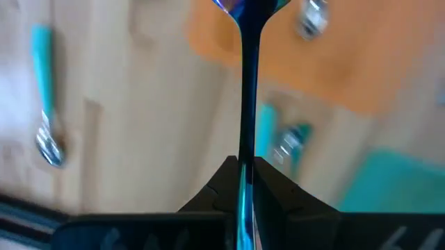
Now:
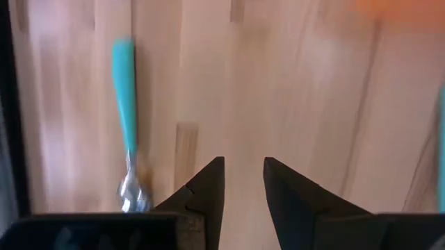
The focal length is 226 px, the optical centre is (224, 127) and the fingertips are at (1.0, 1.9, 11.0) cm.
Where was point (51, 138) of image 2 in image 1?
out of view
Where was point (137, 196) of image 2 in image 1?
[53, 149]
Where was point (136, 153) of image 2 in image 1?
[52, 115]
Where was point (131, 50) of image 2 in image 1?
[49, 32]
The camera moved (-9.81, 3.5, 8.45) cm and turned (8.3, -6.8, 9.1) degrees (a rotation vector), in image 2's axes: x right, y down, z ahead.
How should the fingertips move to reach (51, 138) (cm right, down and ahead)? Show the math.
In image 1: out of view, so can't triangulate
Depth by eye ≈ 25.8 cm
Right of the camera ≈ -20.1 cm
Down from the camera ≈ 1.3 cm
From the fingertips = (right, down, depth) - fingertips = (-20.1, 1.3, 25.8) - (1.0, 1.9, 11.0) = (-21.1, -0.6, 14.8) cm
If I closed now, would that point be between the fingertips? no
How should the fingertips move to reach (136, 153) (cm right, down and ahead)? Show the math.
In image 1: (52, 115)
Lens distortion: small
Without the rotation = (52, 115) rotated by (-8.3, 6.8, -9.1) degrees = (92, 171)
Shift in x = 92 - 136 = -44 px
Pixels from centre = 92 - 224 = -132 px
Depth = (focal length · move right - pixels from centre · move ahead) / shift = (226 · (-9.81) - (-132) · 8.45) / (-44) = (-2217.06 - (-1115.4)) / (-44) = -1101.66 / (-44) = 25.0 cm
Right of the camera = (x - centre x) · depth / focal length = (136 - 224) · 25.0 / 226 = -9.7 cm
Down from the camera = (y - centre y) · depth / focal length = (153 - 127) · 25.0 / 226 = 2.9 cm
From the fingertips = (right, down, depth) - fingertips = (-9.7, 2.9, 25.0) - (1.0, 1.9, 11.0) = (-10.7, 1.0, 14.0) cm
If I closed now, would that point be between the fingertips? no
